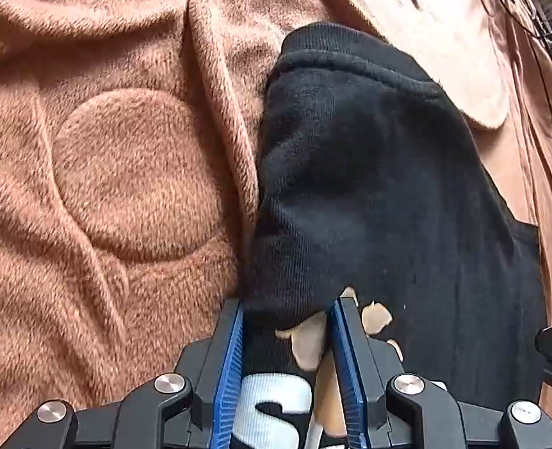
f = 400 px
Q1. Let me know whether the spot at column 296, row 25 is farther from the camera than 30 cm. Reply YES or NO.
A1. NO

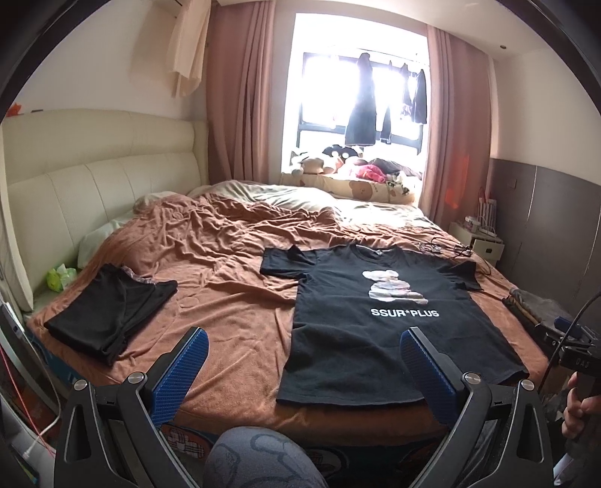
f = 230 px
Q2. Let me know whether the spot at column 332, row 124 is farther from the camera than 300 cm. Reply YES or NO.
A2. NO

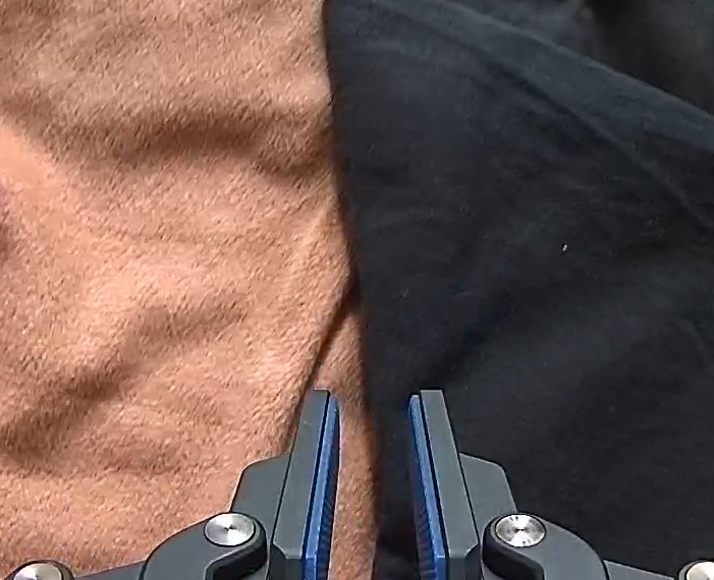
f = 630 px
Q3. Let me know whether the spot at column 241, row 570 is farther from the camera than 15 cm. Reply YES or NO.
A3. NO

